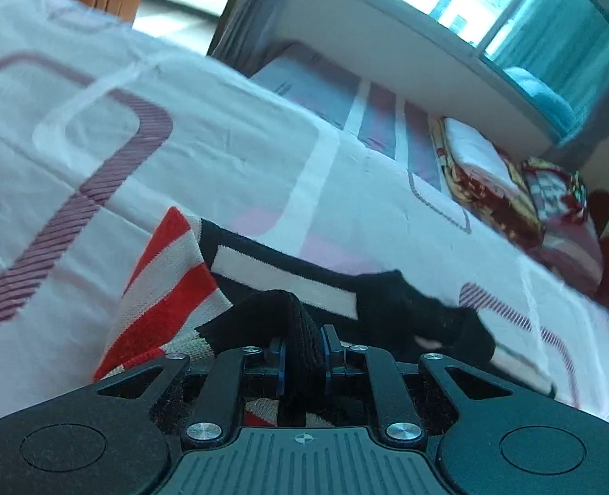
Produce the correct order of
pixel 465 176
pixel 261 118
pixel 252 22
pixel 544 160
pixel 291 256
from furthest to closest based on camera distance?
pixel 544 160 > pixel 252 22 > pixel 465 176 > pixel 261 118 > pixel 291 256

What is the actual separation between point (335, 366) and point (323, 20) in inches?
69.26

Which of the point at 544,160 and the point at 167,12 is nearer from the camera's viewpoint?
the point at 544,160

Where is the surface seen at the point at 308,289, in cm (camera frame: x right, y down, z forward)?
(0.3, 2.7, 21.6)

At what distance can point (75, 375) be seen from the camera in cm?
13.1

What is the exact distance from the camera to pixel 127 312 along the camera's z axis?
14.9 centimetres

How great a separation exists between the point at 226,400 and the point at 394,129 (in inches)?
54.68

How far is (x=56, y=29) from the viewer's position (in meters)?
0.269

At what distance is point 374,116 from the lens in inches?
50.86

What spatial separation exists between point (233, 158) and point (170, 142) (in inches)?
2.09

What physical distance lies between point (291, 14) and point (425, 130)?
884 millimetres

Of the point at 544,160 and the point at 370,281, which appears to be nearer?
the point at 370,281

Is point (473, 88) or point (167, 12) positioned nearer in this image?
point (473, 88)

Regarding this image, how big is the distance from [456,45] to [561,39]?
1.957 meters

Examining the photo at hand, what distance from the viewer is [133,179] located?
21.1 cm

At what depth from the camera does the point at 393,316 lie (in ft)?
0.746

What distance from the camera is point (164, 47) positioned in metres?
0.334

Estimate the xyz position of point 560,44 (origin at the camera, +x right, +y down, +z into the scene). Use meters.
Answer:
(2.384, -1.903, 2.078)

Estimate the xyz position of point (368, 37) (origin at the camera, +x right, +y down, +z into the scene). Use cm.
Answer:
(31.8, -104.6, 145.5)

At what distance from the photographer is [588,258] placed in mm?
1152

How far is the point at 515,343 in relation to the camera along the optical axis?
295 mm

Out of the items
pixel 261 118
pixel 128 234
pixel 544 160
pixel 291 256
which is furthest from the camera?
pixel 544 160
